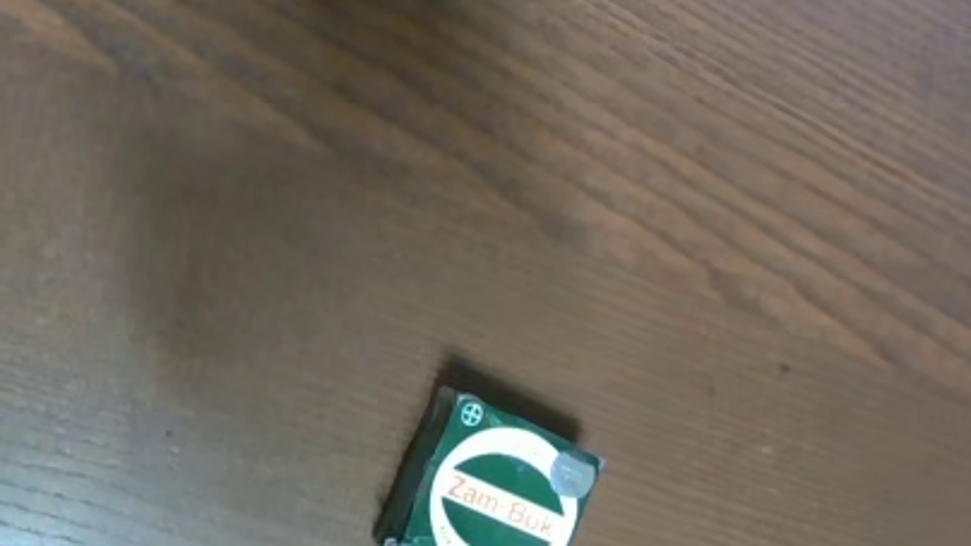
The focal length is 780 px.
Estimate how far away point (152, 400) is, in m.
0.260
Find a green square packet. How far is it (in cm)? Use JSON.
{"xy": [498, 479], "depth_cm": 26.9}
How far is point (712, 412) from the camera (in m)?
0.325
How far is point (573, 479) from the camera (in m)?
0.277
